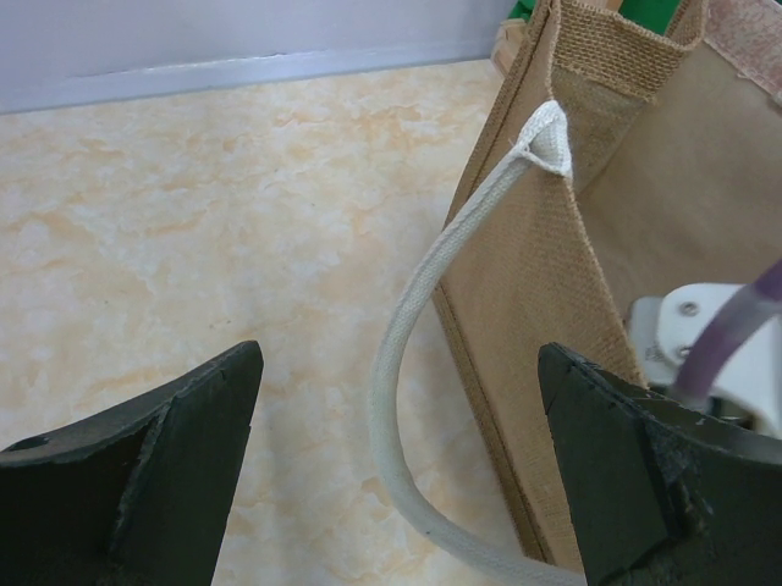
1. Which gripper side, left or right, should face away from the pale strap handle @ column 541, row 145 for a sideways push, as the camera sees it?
Left.
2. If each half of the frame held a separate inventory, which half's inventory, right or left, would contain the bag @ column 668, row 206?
Right.
